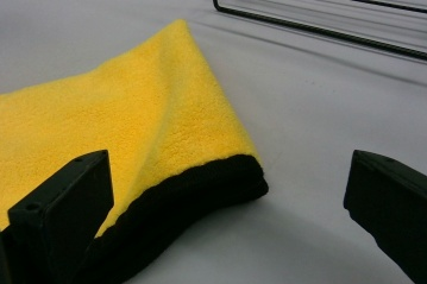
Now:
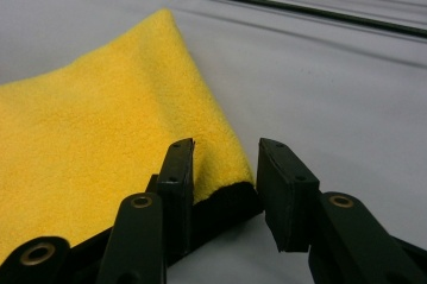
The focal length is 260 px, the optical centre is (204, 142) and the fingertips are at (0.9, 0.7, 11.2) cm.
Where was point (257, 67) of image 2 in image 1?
[267, 76]
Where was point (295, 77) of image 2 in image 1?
[300, 87]
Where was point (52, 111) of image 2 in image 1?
[83, 108]
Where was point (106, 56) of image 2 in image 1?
[129, 61]
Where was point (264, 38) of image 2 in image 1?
[274, 52]
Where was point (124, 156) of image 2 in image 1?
[144, 146]
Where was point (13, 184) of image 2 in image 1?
[44, 169]
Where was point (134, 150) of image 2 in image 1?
[154, 141]
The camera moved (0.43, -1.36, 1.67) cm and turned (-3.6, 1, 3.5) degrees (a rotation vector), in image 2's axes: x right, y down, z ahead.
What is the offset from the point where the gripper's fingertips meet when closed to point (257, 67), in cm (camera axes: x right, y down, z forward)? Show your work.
Match in image 1: (267, 76)
Lens distortion: small
With the camera's turn undone = (267, 76) rotated by (3.6, -1, -3.5) degrees = (259, 55)
Shift in y = 55 - 67 = -12 px
Pixels from centre = 55 - 142 = -87 px
Depth = (focal length · move down - pixels from centre · move ahead) / shift = (260 · (-1.36) - (-87) · 1.67) / (-12) = (-353.6 - (-145.29)) / (-12) = -208.31 / (-12) = 17.4 cm
Right of the camera = (x - centre x) · depth / focal length = (257 - 204) · 17.4 / 260 = 3.5 cm
Down from the camera = (y - centre y) · depth / focal length = (67 - 142) · 17.4 / 260 = -5.0 cm
Offset = (right, down, depth) - fingertips = (3.5, -5.0, 17.4) - (0.9, 0.7, 11.2) = (2.6, -5.7, 6.2) cm
Between the fingers? no
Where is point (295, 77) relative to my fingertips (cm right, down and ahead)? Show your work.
Match in image 1: (300, 87)
Lens distortion: small
With the camera's turn undone = (300, 87) rotated by (3.6, -1, -3.5) degrees = (292, 64)
Shift in y = 64 - 77 = -13 px
Pixels from centre = 64 - 142 = -78 px
Depth = (focal length · move down - pixels from centre · move ahead) / shift = (260 · (-1.36) - (-78) · 1.67) / (-13) = (-353.6 - (-130.26)) / (-13) = -223.34 / (-13) = 17.2 cm
Right of the camera = (x - centre x) · depth / focal length = (295 - 204) · 17.2 / 260 = 6.0 cm
Down from the camera = (y - centre y) · depth / focal length = (77 - 142) · 17.2 / 260 = -4.3 cm
Offset = (right, down, depth) - fingertips = (6.0, -4.3, 17.2) - (0.9, 0.7, 11.2) = (5.1, -5.0, 6.0) cm
Between the fingers? no
